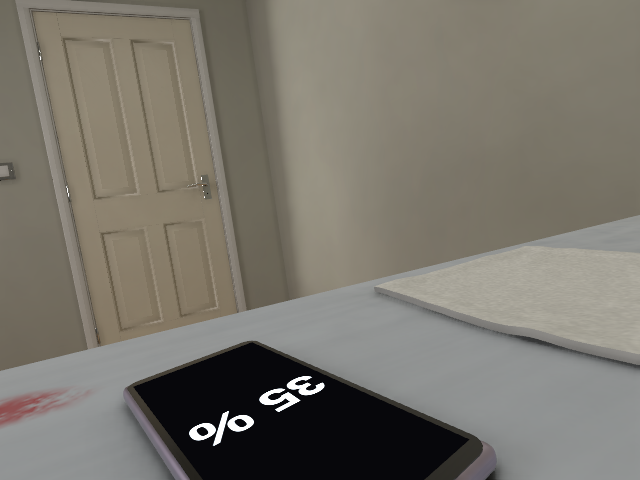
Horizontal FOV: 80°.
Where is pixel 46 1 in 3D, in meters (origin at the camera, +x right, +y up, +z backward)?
(-1.414, 1.233, -1.988)

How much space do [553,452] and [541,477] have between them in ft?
0.04

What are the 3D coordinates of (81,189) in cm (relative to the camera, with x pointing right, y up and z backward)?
(-130.2, 27.6, -210.0)

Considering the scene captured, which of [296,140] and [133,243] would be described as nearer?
[296,140]

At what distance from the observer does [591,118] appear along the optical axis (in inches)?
28.18

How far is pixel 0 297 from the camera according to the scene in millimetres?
1974

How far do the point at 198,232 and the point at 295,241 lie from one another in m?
0.60

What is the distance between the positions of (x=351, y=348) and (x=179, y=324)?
234.7cm

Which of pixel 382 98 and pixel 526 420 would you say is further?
pixel 382 98

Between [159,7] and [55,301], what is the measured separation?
68.62 inches

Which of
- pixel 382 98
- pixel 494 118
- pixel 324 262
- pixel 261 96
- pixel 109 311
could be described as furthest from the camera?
pixel 261 96

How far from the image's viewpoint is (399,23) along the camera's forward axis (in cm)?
115.1

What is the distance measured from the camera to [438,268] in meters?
0.37

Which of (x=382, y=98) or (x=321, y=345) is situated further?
(x=382, y=98)

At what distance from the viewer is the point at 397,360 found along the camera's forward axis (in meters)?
0.18

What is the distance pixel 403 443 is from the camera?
0.363 feet

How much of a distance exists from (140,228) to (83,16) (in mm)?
1171

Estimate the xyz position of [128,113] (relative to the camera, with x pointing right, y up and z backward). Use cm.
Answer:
(-108.4, 71.6, -217.7)

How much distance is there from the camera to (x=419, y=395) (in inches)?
5.90

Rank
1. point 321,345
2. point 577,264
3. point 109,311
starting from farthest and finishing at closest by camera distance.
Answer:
point 109,311
point 577,264
point 321,345

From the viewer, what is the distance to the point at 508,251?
37.4cm

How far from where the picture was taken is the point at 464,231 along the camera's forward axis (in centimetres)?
105.3

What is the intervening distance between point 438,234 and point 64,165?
198.9 centimetres
